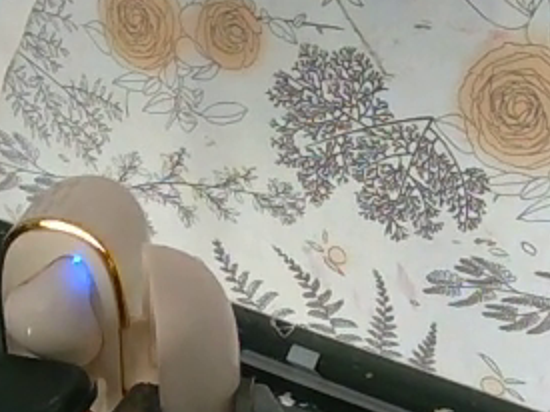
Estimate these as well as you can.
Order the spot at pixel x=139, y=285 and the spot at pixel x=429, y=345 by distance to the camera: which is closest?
Should be the spot at pixel x=139, y=285.
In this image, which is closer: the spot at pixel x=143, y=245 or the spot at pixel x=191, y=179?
Looks like the spot at pixel x=143, y=245.
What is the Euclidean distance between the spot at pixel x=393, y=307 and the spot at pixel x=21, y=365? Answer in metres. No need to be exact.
Somewhere around 0.20 metres.
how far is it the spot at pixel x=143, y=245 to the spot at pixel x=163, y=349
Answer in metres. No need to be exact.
That's roughly 0.02 metres.
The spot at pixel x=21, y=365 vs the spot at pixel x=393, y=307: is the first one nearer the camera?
Yes
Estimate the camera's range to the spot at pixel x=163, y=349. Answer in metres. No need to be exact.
It's roughly 0.14 metres from the lens.
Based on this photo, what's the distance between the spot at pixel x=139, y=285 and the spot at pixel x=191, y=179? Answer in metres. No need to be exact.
They're about 0.21 metres apart.
